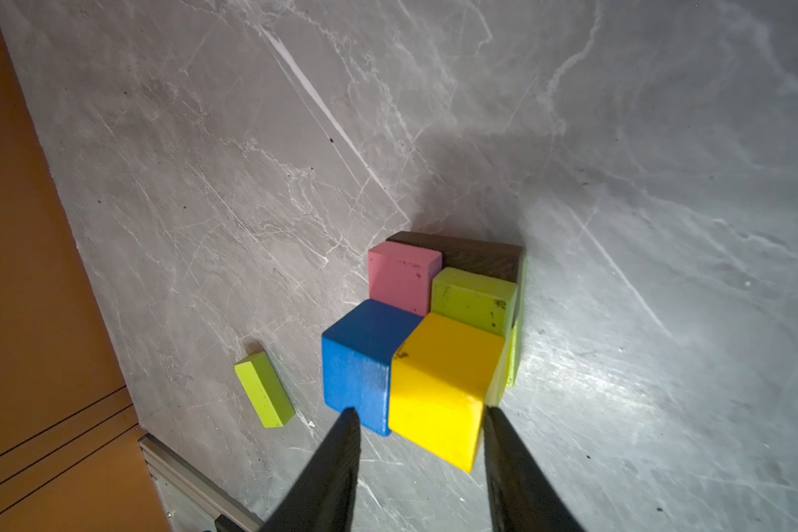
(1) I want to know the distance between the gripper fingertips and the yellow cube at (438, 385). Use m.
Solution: 0.015
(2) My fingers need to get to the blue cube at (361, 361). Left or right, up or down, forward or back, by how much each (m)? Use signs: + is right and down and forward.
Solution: (-0.019, -0.009, 0.015)
